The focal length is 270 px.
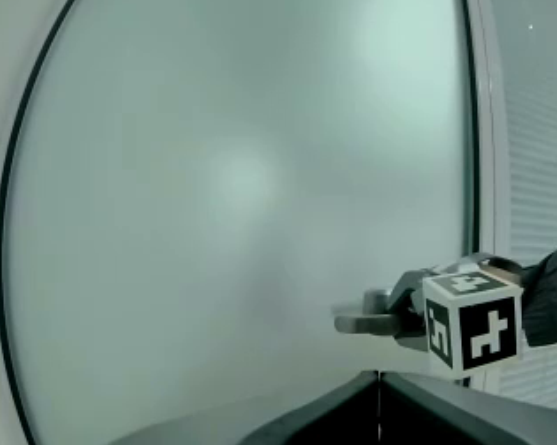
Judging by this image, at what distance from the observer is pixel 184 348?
38.9 cm

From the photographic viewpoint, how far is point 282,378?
1.188 ft

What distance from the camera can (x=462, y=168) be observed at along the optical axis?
353mm

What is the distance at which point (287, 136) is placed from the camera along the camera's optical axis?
1.315ft

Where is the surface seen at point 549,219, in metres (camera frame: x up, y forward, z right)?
(0.018, 0.305, 0.457)

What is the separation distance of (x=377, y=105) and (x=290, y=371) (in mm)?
427

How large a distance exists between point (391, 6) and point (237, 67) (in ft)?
0.98

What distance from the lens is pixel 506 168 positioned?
31.8 cm

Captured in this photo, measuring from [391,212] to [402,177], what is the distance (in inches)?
2.27

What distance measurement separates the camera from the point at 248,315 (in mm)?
380

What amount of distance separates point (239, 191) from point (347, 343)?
0.881 feet

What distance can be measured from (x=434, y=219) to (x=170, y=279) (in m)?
0.40

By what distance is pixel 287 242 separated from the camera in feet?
1.26

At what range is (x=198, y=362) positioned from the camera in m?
0.39

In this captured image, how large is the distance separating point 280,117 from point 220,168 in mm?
116

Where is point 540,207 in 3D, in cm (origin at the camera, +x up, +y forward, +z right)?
(3.9, 30.9, 43.3)

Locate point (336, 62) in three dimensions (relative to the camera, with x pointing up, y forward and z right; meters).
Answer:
(0.263, 0.403, 0.079)

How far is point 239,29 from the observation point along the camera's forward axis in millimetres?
439
